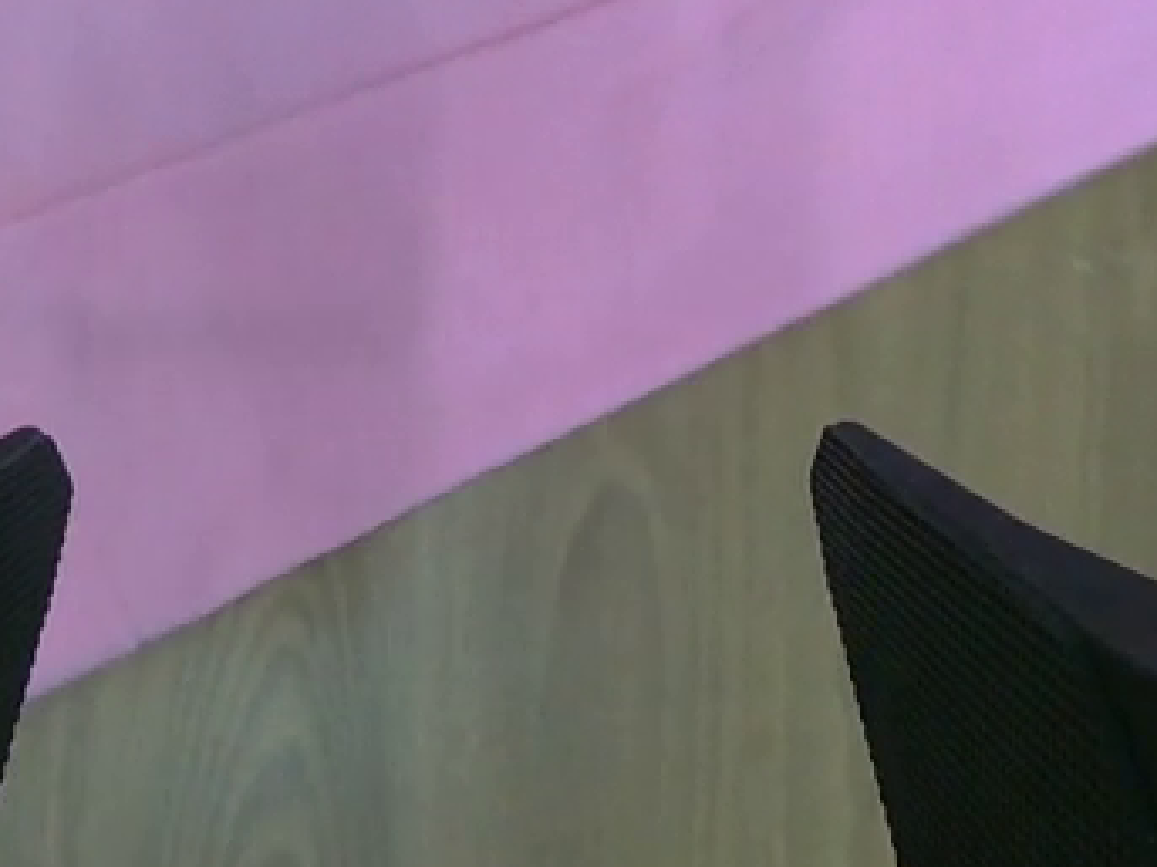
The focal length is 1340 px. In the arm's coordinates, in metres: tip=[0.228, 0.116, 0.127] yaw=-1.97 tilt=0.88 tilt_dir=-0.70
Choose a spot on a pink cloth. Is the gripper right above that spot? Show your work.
Pink cloth: pixel (342, 15)
Spot straight below the gripper: (253, 360)
Error right in the picture ≈ 0.019 m
Error up in the picture ≈ 0.066 m
Picture right, in the arm's axes = (cos(yaw), sin(yaw)) = (cos(-1.97), sin(-1.97)) = (-0.389, -0.921)
Picture up, in the arm's axes = (-sin(yaw), cos(yaw)) = (0.921, -0.389)
Move = error right · picture right + error up · picture up = 0.019 · (-0.389, -0.921) + 0.066 · (0.921, -0.389) = (0.053, -0.043) m
Target = tip + move = (0.228, 0.116) + (0.053, -0.043) = (0.281, 0.073) m
Distance to move = √(0.053² + (-0.043)²) = 0.068 m
Lined up (within 0.02 m)? 0.068 ≥ 0.02, so no
